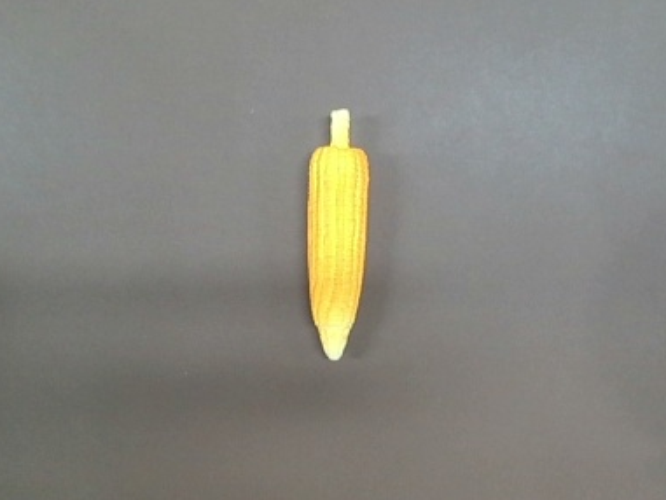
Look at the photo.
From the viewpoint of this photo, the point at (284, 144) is 59.0 centimetres away.
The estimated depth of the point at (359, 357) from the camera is 60.1 centimetres.
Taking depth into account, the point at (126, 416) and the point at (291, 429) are 15.2 centimetres apart.
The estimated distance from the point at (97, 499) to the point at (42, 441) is 7.4 centimetres.
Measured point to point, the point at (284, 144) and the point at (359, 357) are 19.6 centimetres apart.
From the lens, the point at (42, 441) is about 64.6 centimetres away.
